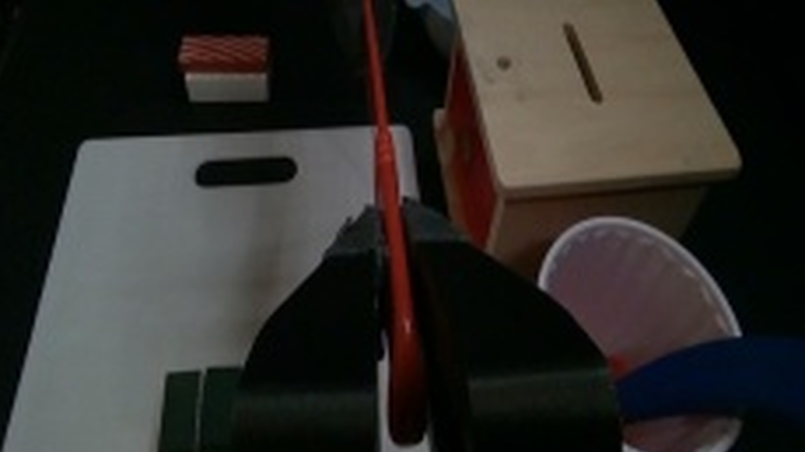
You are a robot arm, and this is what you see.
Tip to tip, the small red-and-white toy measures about 7.2 cm.
